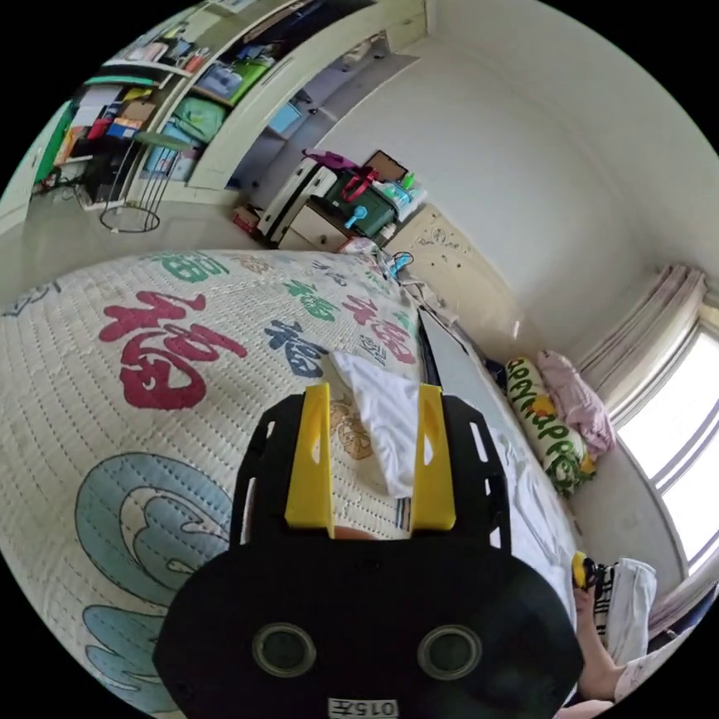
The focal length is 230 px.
Input: How far is the surface at (x=562, y=278) from me, looking through this camera? I need it in inches.
Output: about 78.1 in
Input: In this picture, how far from the camera is the surface at (x=542, y=311)? I need it in inches.
Output: about 85.9 in
Input: How far away does the surface at (x=239, y=398) sit from the point where this was shot? I need it in inches.
Output: about 8.2 in
Input: What depth would a depth sensor at the camera report for the surface at (x=398, y=489)? I need it in inches.
Output: about 9.6 in
Input: In three-dimensional space, how far apart are the surface at (x=562, y=278) and the surface at (x=239, y=398)? I need it in inches.
Output: about 125.9 in
